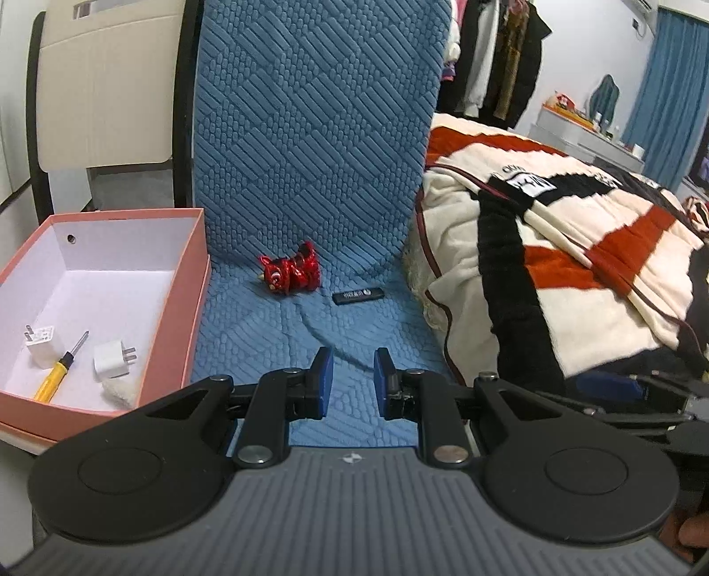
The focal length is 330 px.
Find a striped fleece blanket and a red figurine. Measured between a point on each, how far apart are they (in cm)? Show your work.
Striped fleece blanket: at (547, 269), depth ≈ 37.0 cm
Red figurine: at (299, 273), depth ≈ 49.4 cm
Gap in the image plane ≈ 32.7 cm
Depth gap = 49.4 − 37.0 = 12.4 cm
Distance = √(gap in the image plane² + depth gap²) = √(32.7² + 12.4²) = 35.0 cm
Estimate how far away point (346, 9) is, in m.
0.351
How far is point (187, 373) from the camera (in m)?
0.345
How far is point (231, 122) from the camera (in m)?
0.409
